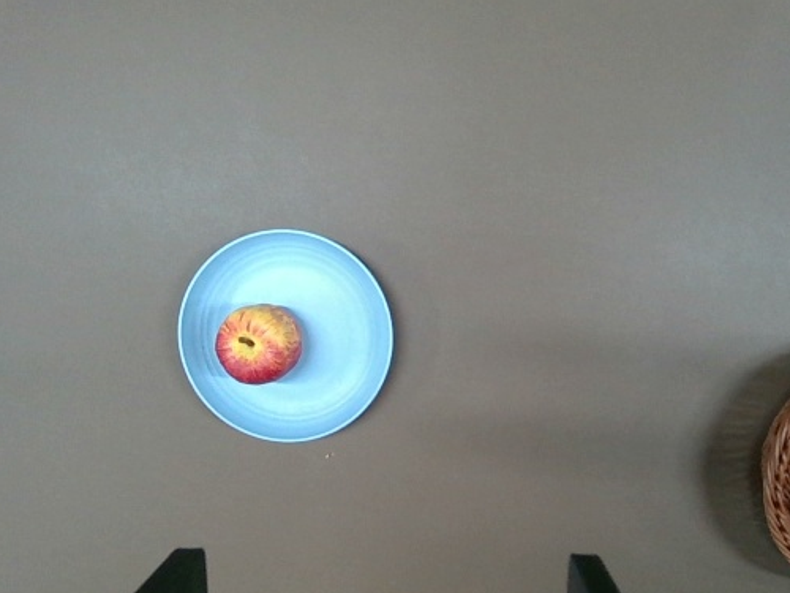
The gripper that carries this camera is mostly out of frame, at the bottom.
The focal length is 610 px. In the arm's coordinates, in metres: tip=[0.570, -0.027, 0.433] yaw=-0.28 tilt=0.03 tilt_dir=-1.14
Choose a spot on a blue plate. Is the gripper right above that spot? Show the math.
Blue plate: at (331, 388)
Going straight down, the gripper lands at: (407, 371)
Gap right in the picture ≈ -0.074 m
Gap up in the picture ≈ -0.014 m
Picture right, in the arm's axes = (cos(yaw), sin(yaw)) = (cos(-0.28), sin(-0.28)) = (0.961, -0.276)
Picture up, in the arm's axes = (-sin(yaw), cos(yaw)) = (0.276, 0.961)
Move = gap right × picture right + gap up × picture up = -0.074 × (0.961, -0.276) + (-0.014) × (0.276, 0.961) = (-0.075, 0.007) m
Goal = tip + move = (0.570, -0.027) + (-0.075, 0.007) = (0.495, -0.020) m
Length of the move = √((-0.075)² + 0.007²) = 0.075 m
Lined up (within 0.02 m)? 0.075 ≥ 0.02, so no
